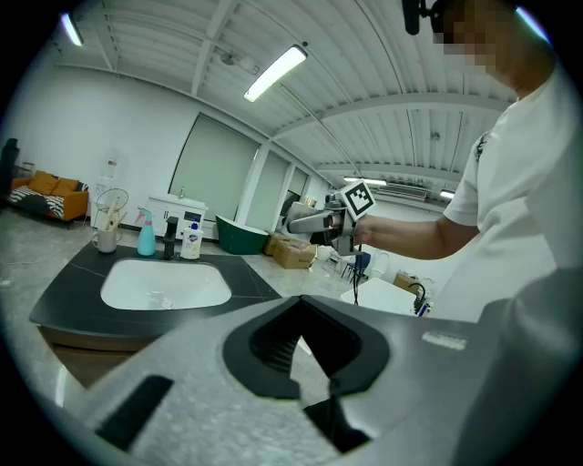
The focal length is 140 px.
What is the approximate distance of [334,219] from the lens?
0.268 metres

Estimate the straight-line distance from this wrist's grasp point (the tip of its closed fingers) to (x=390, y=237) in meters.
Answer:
0.276

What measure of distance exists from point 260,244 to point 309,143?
2.735 m

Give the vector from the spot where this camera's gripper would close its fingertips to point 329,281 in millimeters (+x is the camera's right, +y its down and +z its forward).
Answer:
(799, 1106, 2874)

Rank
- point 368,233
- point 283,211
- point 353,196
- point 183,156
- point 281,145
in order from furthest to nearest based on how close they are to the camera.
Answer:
1. point 283,211
2. point 281,145
3. point 183,156
4. point 368,233
5. point 353,196

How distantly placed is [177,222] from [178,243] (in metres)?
2.349

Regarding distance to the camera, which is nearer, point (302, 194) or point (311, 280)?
point (311, 280)

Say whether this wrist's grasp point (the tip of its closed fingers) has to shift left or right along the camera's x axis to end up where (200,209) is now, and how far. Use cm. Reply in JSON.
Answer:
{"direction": "left", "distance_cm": 166.8}

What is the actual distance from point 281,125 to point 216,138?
4.777ft

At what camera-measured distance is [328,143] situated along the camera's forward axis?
2781 millimetres

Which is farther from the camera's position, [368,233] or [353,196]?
[368,233]

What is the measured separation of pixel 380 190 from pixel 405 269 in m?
2.453

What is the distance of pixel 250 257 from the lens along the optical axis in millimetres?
2878

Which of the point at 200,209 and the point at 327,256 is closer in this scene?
the point at 200,209

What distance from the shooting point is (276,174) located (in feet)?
12.045

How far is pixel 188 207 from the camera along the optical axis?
6.626ft

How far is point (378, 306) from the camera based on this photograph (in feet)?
4.622

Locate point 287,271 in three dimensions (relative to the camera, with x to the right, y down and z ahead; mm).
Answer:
(-138, 852, 2807)

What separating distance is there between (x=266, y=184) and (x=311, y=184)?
5.510 feet

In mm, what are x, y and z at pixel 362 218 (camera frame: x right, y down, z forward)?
(148, -27, 280)

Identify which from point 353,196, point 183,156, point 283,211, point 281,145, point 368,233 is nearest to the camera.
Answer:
point 353,196

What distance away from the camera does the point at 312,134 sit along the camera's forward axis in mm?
2602

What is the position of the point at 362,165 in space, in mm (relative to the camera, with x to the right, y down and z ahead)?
(1723, -1675, 3079)

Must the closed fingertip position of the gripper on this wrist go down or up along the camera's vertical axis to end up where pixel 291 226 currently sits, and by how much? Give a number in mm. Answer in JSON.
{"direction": "up", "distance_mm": 63}

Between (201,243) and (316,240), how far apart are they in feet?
9.935

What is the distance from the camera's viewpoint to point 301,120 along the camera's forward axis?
2.191m

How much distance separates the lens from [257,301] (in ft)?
1.545
